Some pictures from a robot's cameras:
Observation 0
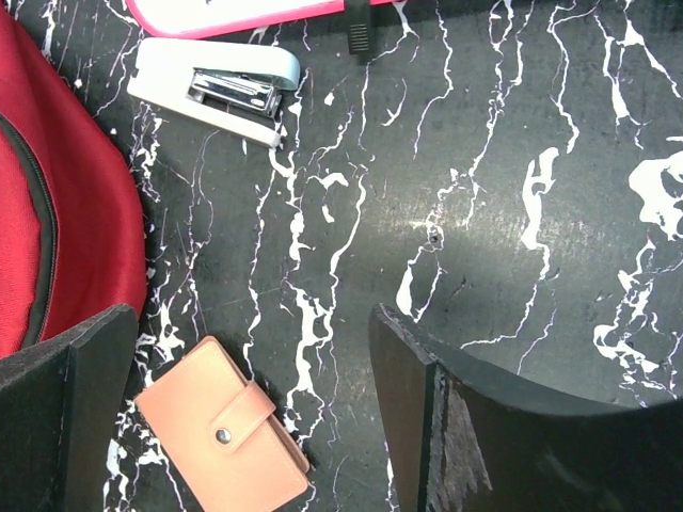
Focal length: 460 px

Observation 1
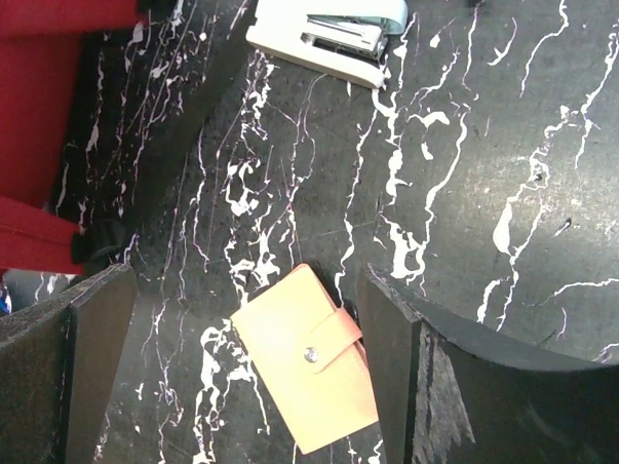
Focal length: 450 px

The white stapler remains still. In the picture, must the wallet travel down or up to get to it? up
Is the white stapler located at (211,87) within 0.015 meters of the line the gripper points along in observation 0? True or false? false
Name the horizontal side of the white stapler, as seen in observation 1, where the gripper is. left
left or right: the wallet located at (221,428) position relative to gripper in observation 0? left
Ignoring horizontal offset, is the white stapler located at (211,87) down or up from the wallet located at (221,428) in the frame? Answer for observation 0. up
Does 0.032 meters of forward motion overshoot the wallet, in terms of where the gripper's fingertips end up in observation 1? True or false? false
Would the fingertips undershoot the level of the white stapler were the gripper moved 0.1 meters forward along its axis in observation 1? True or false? true
